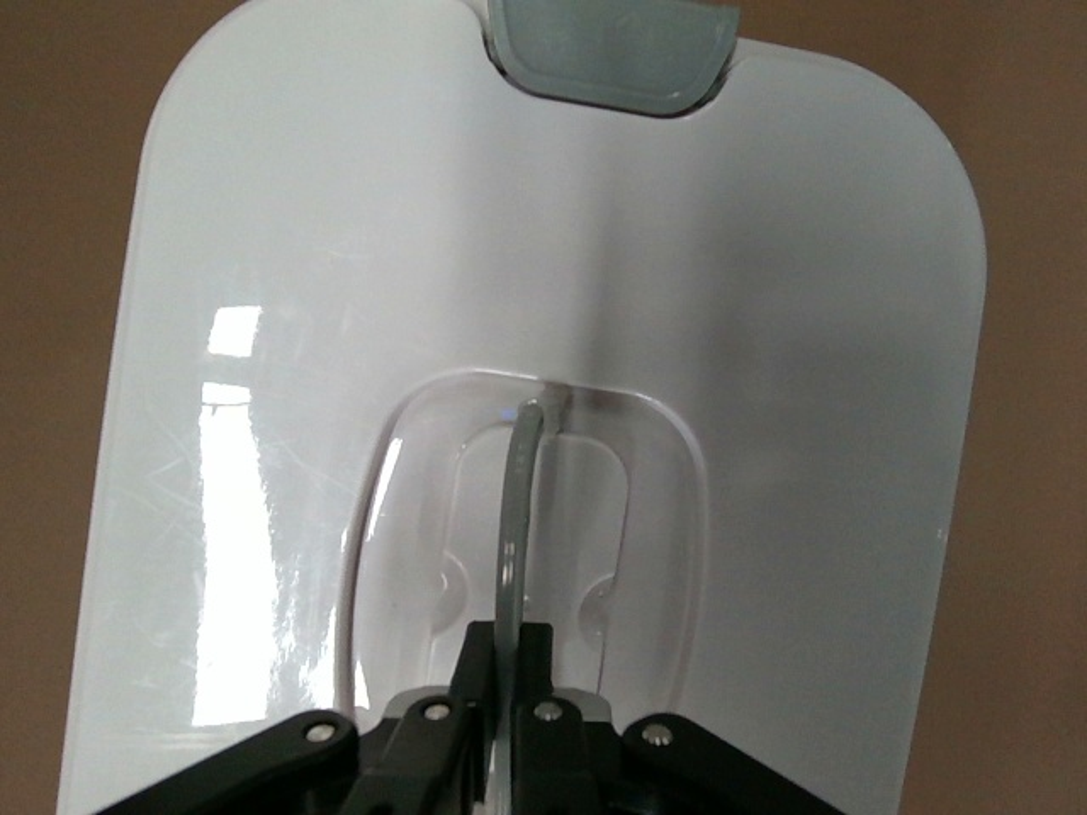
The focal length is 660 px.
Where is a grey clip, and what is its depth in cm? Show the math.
Pixel: (651, 58)
Endpoints: (493, 58), (727, 58)
Size in pixels = 727 - 493 = 234 px
Actual size ≈ 6.3 cm
Distance from the camera = focal length × actual size / size in pixels = 660 × 6.3 / 234 = 17.8 cm
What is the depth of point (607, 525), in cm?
18.5
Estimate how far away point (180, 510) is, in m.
0.17
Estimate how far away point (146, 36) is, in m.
0.30
